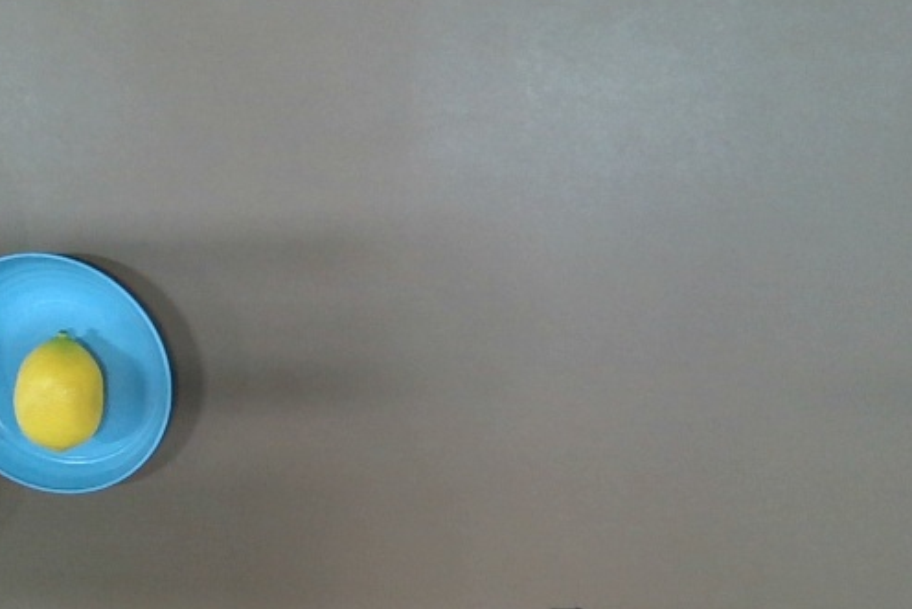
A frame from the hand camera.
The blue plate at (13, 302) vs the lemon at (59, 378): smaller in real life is the lemon.
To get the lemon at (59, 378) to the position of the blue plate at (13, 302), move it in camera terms 5 centimeters to the left, 6 centimeters up and 4 centimeters forward.
